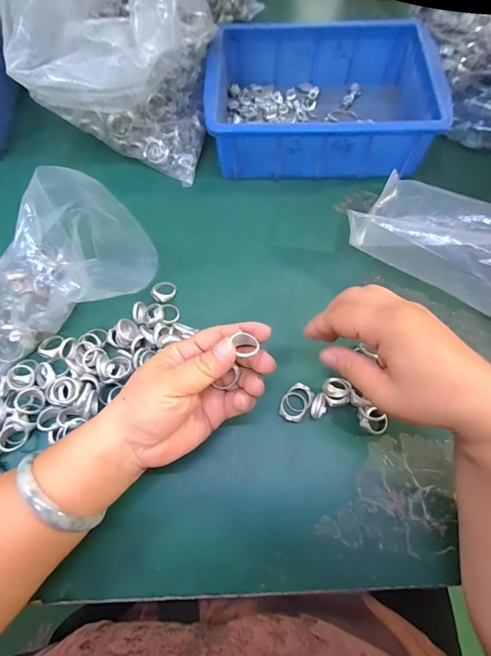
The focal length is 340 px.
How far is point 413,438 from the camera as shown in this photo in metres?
0.288

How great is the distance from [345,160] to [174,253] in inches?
8.31

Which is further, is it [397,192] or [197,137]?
[197,137]

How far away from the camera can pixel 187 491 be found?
0.898 ft

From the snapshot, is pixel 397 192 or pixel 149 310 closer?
pixel 149 310

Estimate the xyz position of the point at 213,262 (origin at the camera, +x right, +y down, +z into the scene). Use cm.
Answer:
(-3.3, -6.9, 36.2)

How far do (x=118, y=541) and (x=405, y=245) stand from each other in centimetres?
36.4

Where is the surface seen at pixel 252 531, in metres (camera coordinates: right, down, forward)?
(0.006, 0.158, 0.267)

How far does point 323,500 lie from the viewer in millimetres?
274

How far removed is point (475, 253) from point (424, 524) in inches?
8.68

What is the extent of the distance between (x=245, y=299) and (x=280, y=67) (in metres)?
0.316

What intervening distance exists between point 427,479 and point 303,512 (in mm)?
103

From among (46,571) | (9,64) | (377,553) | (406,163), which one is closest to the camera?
(46,571)

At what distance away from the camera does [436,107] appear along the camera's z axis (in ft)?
1.124

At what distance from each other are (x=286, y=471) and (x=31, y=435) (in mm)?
219

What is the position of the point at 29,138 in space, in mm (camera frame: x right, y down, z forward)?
(-273, -240, 433)

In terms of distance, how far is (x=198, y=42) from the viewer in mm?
367

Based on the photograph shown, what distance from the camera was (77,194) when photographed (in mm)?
281

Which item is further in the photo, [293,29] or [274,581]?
[293,29]

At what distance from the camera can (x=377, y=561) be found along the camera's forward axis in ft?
0.843

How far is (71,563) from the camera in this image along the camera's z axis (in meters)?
0.257

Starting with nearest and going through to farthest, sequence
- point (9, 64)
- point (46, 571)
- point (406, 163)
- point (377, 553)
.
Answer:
point (46, 571) < point (377, 553) < point (9, 64) < point (406, 163)

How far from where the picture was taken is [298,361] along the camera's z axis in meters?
0.315
